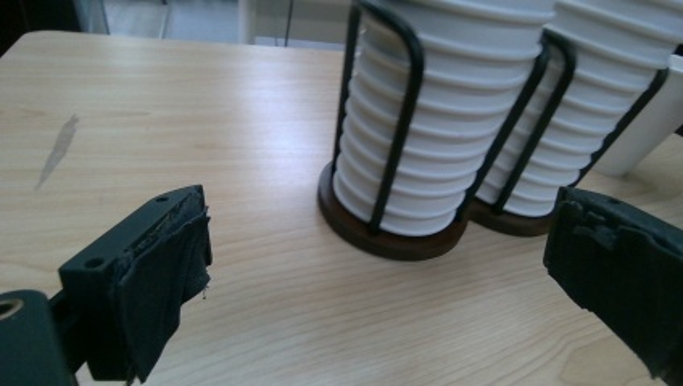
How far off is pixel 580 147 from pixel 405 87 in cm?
13.6

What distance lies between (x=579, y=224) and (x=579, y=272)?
0.45 inches

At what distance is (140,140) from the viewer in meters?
0.27

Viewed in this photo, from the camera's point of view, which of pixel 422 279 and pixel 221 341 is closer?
pixel 221 341

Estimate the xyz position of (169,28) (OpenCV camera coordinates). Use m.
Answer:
(-1.157, -1.117, 2.343)

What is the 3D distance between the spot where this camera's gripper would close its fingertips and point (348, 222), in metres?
0.11

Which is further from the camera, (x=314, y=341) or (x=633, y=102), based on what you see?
(x=633, y=102)

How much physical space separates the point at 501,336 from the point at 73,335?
190mm

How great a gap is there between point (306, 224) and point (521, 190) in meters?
0.15

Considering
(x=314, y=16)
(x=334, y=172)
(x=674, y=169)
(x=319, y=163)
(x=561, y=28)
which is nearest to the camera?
(x=561, y=28)

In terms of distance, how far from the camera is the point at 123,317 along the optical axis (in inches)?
2.38

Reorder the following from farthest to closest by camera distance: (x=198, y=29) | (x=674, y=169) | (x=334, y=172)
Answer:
(x=198, y=29) → (x=674, y=169) → (x=334, y=172)

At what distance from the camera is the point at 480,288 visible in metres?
0.21

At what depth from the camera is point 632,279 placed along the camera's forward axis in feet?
0.23

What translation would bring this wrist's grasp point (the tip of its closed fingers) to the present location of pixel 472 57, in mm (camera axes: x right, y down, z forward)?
(45, -59, 34)

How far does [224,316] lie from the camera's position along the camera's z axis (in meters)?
0.17

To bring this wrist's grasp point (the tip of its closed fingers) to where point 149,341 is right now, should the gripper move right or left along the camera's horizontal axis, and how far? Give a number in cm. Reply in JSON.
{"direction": "left", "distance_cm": 4.7}

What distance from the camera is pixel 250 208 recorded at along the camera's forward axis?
228mm

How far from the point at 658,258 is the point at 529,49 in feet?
0.40

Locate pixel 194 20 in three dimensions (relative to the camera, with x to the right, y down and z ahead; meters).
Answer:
(-1.084, -1.278, 2.558)

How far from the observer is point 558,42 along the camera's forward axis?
18.8 cm

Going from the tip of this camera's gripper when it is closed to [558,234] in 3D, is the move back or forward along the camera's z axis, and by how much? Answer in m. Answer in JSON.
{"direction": "back", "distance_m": 0.025}

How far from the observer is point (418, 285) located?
203mm

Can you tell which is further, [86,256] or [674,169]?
[674,169]

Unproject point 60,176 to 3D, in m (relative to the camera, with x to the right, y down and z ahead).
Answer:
(-0.180, -0.011, 0.222)

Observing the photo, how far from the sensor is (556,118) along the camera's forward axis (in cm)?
20.9

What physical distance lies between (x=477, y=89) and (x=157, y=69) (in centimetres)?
34.2
